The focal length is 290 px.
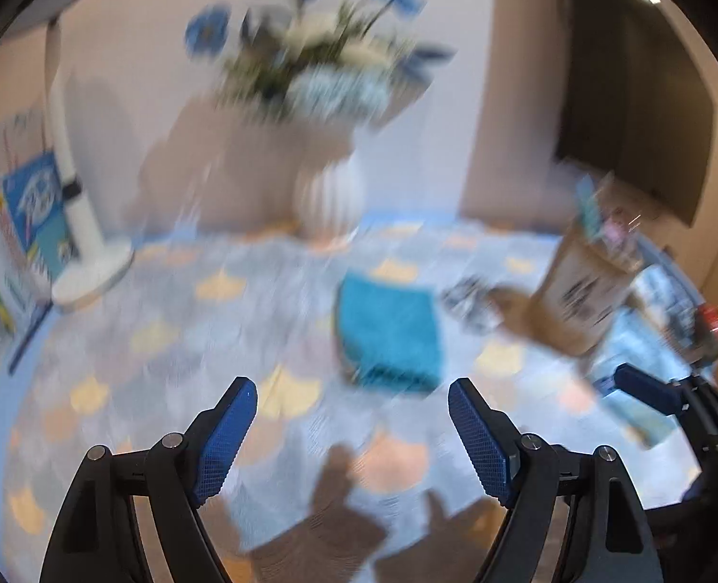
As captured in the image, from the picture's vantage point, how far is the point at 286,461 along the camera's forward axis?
0.166 m

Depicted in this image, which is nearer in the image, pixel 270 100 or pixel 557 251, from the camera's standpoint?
pixel 557 251

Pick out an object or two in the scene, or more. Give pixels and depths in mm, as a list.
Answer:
- worktop (172, 318): 250 mm

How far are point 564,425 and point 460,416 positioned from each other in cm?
18.1

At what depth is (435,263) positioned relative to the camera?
1.179 feet

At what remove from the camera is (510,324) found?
0.936 ft

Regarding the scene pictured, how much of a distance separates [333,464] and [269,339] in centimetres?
12.2

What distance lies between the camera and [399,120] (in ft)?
1.204

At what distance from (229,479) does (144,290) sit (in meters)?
0.245

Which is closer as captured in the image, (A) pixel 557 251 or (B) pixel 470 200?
(A) pixel 557 251

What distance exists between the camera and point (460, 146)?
40.5 centimetres

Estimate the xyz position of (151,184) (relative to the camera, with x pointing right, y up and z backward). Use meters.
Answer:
(-0.308, 0.165, -0.339)

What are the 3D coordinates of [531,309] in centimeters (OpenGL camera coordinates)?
(18.6, -1.8, -27.8)

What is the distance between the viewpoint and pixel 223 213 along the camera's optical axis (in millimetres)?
401

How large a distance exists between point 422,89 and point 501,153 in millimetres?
178

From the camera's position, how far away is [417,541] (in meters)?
0.127

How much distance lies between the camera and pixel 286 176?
38.9 cm

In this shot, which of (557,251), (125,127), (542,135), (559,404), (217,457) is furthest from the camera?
(542,135)
